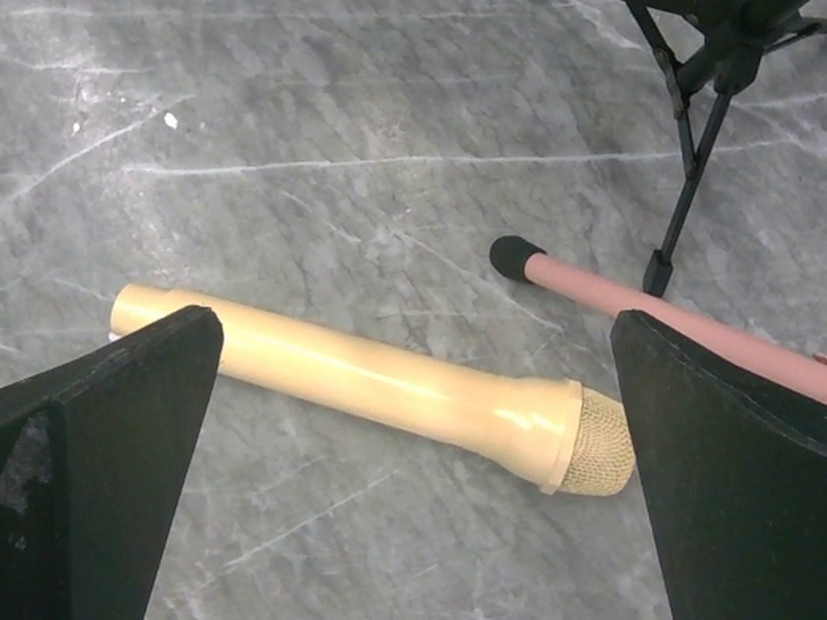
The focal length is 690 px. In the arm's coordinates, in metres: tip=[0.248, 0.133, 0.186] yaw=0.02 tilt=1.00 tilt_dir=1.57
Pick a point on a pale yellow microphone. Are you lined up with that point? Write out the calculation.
Pale yellow microphone: at (387, 387)
Where the gripper would land if lowered straight down: (413, 328)
Error right in the image ≈ -0.010 m
Error up in the image ≈ -0.025 m
Image right, in the arm's axes = (cos(yaw), sin(yaw)) = (cos(0.02), sin(0.02)) = (1.000, 0.020)
Image up, in the arm's axes = (-sin(yaw), cos(yaw)) = (-0.020, 1.000)
Move = error right * image right + error up * image up = -0.010 * (1.000, 0.020) + (-0.025) * (-0.020, 1.000) = (-0.009, -0.025) m
Goal = tip + move = (0.248, 0.133) + (-0.009, -0.025) = (0.239, 0.108) m
Length of the move = sqrt((-0.009)^2 + (-0.025)^2) = 0.027 m
Lined up (within 0.02 m)? 0.027 >= 0.02, so no
